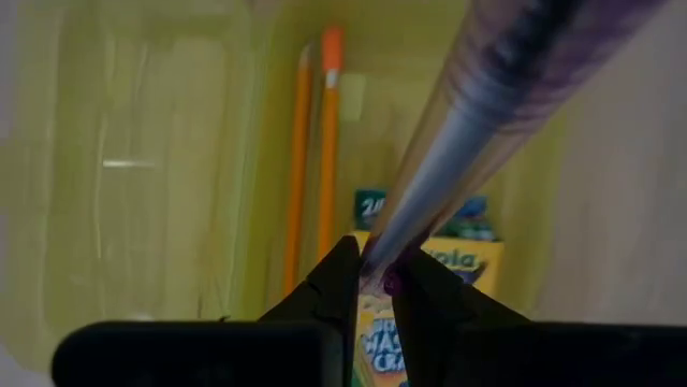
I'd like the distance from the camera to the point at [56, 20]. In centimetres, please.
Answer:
I'd say 20.0 centimetres.
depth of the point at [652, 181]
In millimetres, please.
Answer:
It's 185 millimetres away.
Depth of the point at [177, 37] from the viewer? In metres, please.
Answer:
It's about 0.196 metres away.
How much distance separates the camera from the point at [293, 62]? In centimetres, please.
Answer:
About 18.9 centimetres.
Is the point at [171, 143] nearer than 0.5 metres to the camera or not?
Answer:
yes
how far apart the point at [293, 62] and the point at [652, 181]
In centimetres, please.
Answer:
I'd say 20.4 centimetres.
